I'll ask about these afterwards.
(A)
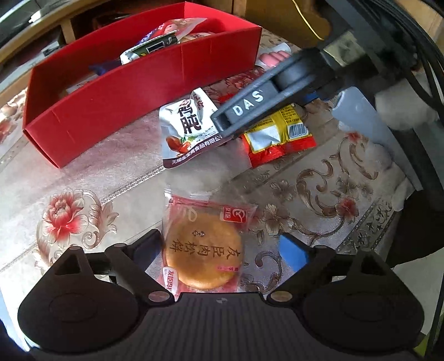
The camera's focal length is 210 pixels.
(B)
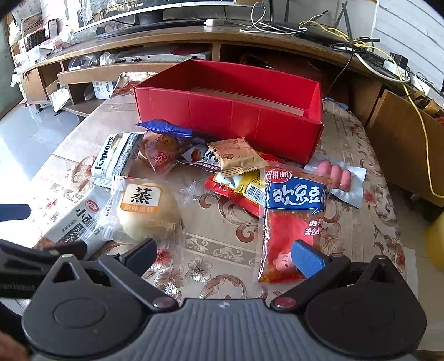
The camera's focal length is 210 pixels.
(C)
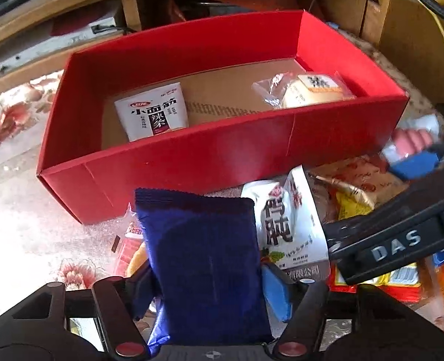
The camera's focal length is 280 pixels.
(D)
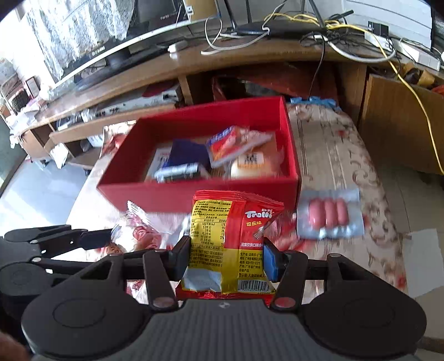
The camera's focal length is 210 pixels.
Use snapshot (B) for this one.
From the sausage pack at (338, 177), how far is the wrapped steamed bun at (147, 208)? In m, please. Somewhere around 0.231 m.
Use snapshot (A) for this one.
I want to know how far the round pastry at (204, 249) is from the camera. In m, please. It's 0.131 m away.
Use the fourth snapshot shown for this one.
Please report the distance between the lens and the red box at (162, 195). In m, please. The camera is 0.262 m from the red box at (162, 195).
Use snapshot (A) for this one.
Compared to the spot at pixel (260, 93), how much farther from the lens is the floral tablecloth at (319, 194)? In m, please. The gap is 0.067 m.
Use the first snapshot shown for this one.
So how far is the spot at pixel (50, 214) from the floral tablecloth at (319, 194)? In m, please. Somewhere around 0.263 m.
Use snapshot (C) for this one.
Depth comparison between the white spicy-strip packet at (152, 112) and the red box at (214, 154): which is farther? That would be the white spicy-strip packet.
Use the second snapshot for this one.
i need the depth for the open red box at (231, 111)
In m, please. About 0.251 m.
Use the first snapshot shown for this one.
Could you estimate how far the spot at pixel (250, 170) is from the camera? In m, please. Looks like 0.187 m.
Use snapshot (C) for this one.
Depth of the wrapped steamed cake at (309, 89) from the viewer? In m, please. Somewhere near 0.218 m.
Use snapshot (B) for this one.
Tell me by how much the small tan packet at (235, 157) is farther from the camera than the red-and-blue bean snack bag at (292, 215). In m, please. 0.034 m, approximately.
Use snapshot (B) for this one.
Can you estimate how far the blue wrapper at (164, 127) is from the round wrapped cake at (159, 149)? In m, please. Roughly 0.038 m in a straight line.
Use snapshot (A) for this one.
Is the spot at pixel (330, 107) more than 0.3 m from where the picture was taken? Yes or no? no
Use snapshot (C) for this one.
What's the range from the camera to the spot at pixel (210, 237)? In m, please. It's 0.139 m away.
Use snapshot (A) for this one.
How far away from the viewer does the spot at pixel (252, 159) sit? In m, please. 0.188 m, roughly.
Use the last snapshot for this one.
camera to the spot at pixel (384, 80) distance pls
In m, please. 0.263 m, roughly.
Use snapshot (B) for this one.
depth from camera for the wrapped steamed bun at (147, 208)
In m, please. Its depth is about 0.173 m.
